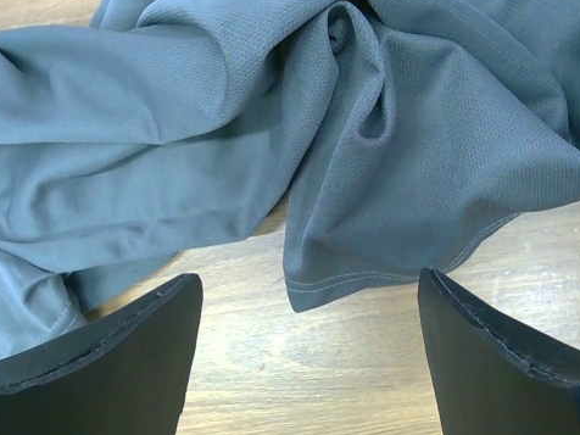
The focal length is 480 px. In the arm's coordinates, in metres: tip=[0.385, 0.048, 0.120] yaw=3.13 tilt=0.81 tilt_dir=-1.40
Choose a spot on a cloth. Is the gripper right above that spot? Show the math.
Cloth: pixel (433, 82)
Going straight down, the gripper lands at: (337, 257)
Error right in the image ≈ 0.038 m
Error up in the image ≈ 0.067 m
Image right, in the arm's axes = (cos(yaw), sin(yaw)) = (cos(3.13), sin(3.13)) = (-1.000, 0.012)
Image up, in the arm's axes = (-sin(yaw), cos(yaw)) = (-0.012, -1.000)
Move = error right × image right + error up × image up = 0.038 × (-1.000, 0.012) + 0.067 × (-0.012, -1.000) = (-0.039, -0.067) m
Target = tip + move = (0.385, 0.048) + (-0.039, -0.067) = (0.346, -0.019) m
Distance to move = √((-0.039)² + (-0.067)²) = 0.078 m
Lined up (within 0.02 m)? 0.078 ≥ 0.02, so no
